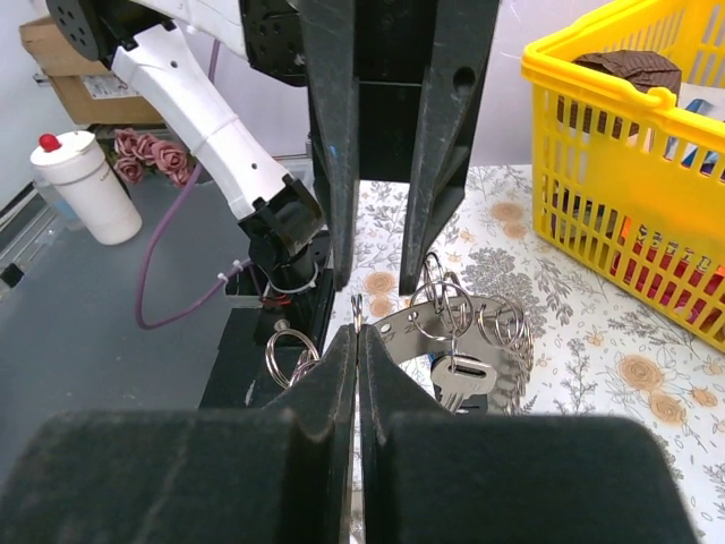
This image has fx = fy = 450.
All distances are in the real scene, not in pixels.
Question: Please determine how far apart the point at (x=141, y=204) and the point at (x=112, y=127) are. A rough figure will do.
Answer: My estimate is 0.26 meters.

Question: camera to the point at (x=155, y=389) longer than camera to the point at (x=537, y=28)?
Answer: Nope

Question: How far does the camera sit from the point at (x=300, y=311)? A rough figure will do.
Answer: Somewhere near 0.56 meters.

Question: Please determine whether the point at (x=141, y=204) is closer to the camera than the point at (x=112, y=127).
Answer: Yep

